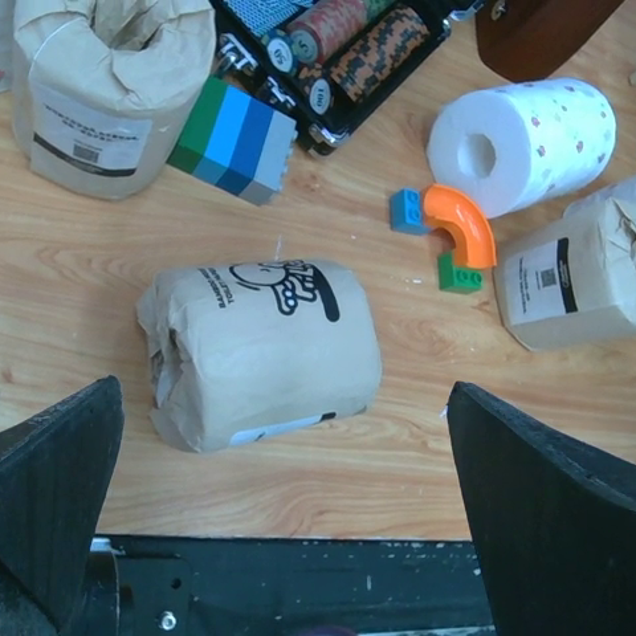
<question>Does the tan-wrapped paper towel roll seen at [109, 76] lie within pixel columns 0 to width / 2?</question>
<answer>Yes.</answer>
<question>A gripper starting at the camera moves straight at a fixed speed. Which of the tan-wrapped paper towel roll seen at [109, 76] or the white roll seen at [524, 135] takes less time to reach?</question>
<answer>The tan-wrapped paper towel roll.</answer>
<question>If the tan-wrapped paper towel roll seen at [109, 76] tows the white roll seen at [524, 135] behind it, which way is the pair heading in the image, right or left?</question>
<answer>Left.</answer>
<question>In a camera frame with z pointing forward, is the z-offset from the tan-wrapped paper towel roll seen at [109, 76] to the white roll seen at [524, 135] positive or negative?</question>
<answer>Positive.</answer>
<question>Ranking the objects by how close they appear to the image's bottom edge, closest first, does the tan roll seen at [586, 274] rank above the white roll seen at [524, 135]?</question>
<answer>Yes.</answer>
